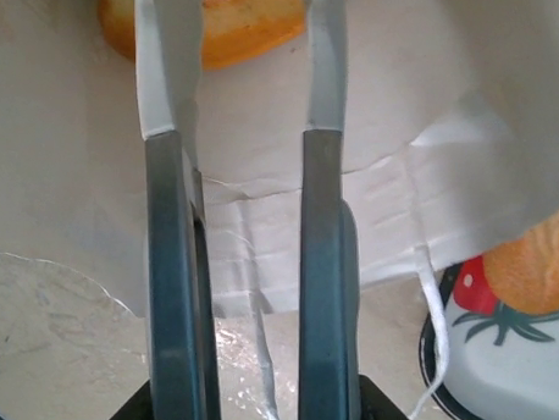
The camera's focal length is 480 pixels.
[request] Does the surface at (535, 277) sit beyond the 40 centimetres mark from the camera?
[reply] no
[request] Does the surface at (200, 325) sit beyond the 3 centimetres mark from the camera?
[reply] yes
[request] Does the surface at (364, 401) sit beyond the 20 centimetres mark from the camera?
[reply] no
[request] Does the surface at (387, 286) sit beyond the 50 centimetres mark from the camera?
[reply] no
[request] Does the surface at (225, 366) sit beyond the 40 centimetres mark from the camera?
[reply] no
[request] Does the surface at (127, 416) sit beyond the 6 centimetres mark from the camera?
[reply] yes
